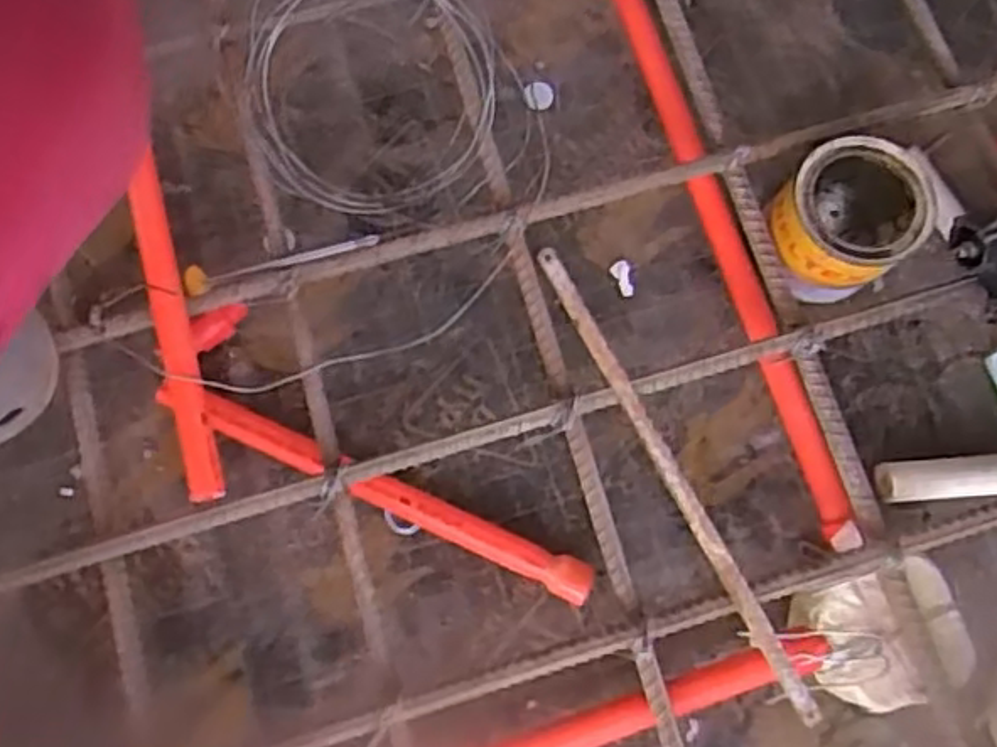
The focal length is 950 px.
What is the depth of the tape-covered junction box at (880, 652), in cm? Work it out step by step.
Endpoints: (815, 675), (966, 624)
Actual span ≈ 9.9 cm
Span in pixels = √((966 - 815)² + (675 - 624)²) = 159 px
Depth = focal length × actual span / span in pixels = 950 × 9.9 / 159 = 59.2 cm
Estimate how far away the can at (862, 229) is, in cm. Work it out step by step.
Endpoints: (766, 219), (937, 219)
Actual span ≈ 11.5 cm
Span in pixels = 937 - 766 = 171 px
Depth = focal length × actual span / span in pixels = 950 × 11.5 / 171 = 63.9 cm
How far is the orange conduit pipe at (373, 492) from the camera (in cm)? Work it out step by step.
Endpoints: (203, 404), (592, 590)
Actual span ≈ 28.3 cm
Span in pixels = √((592 - 203)² + (590 - 404)²) = 431 px
Depth = focal length × actual span / span in pixels = 950 × 28.3 / 431 = 62.4 cm
